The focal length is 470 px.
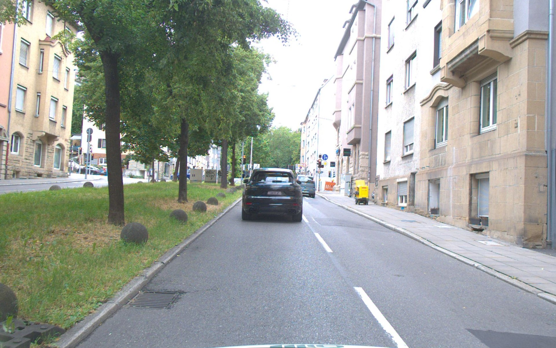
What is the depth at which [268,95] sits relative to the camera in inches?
1686

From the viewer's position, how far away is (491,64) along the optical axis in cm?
1467

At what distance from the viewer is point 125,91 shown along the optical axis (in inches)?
478

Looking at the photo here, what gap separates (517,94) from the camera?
1301cm

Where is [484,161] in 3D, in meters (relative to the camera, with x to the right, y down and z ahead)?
(6.35, -0.29, 14.73)

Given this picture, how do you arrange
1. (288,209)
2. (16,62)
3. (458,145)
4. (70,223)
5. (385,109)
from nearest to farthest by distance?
(70,223) → (288,209) → (458,145) → (385,109) → (16,62)

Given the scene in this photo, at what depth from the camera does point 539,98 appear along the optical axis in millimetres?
12376

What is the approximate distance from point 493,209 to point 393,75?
47.1 ft

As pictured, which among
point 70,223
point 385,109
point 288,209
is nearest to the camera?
point 70,223

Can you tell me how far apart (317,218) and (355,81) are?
22.7 metres

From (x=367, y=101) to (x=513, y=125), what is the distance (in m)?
22.3

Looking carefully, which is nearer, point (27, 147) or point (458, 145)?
point (458, 145)

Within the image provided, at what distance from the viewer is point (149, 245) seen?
26.9 feet

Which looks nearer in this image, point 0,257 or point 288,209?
point 0,257

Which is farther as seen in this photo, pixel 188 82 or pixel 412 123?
pixel 412 123

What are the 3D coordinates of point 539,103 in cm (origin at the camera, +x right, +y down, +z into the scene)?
(678, -170, 1236)

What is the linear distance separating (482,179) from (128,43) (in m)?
11.8

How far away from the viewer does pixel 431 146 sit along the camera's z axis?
19985 millimetres

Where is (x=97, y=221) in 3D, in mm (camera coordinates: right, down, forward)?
(-4149, 1065, 10491)

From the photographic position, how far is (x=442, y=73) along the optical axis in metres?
16.6

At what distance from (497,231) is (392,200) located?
1186 cm

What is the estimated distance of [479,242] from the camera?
1261 cm

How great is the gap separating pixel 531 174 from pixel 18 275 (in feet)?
38.5
